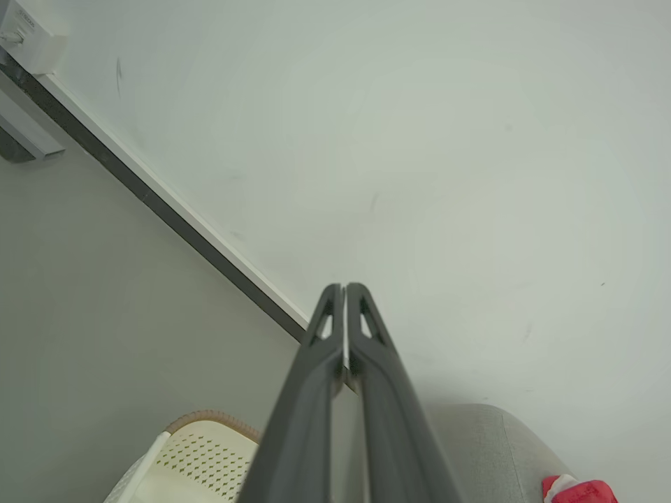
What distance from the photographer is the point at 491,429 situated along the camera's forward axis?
601mm

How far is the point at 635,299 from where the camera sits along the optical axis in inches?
24.95

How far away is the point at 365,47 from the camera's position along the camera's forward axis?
52.8 centimetres

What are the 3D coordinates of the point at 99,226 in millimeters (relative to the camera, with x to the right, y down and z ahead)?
(-432, -47, 617)

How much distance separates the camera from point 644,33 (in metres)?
0.455

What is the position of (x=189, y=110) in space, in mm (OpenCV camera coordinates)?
(-263, -254, 619)

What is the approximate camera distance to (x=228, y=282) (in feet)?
2.553

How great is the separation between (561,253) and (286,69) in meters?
0.585

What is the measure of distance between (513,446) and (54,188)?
3.027 ft

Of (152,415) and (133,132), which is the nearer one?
(152,415)

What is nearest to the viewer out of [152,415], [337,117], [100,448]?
[100,448]

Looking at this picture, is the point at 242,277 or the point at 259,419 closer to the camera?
the point at 259,419

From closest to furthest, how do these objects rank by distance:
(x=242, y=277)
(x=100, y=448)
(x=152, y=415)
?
1. (x=100, y=448)
2. (x=152, y=415)
3. (x=242, y=277)

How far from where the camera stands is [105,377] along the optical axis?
47.5cm

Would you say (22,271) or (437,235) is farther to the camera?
(437,235)

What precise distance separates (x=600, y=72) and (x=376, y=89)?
325mm

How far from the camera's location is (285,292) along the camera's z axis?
78.1 cm

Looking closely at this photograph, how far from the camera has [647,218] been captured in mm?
565

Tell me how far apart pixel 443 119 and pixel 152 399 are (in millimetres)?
635

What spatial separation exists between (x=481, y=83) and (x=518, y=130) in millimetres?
96

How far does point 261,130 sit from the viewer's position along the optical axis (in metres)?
0.615

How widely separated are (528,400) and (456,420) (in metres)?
0.286

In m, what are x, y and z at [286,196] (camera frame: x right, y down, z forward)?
(-0.094, -0.106, 0.666)
